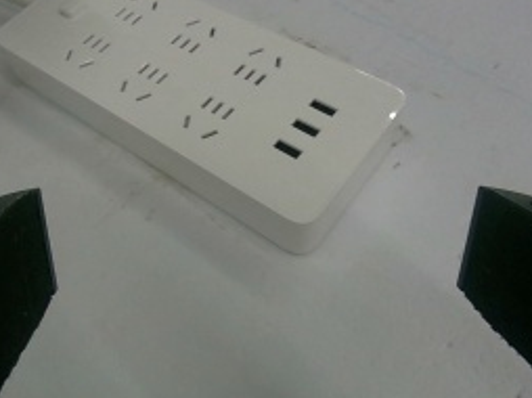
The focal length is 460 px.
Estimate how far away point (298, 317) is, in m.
0.192
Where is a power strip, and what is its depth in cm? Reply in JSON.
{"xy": [258, 120], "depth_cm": 20.5}
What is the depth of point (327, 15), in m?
0.277
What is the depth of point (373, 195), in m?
0.215
